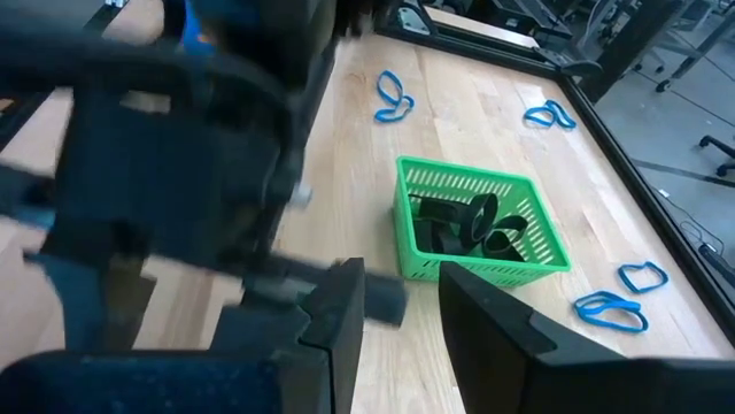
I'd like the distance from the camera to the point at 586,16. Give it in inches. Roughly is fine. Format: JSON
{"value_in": 130}

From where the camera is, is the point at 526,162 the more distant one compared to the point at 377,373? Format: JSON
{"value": true}

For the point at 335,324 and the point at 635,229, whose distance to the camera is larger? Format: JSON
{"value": "point at 635,229"}

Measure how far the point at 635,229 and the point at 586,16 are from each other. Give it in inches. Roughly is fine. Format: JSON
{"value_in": 145}

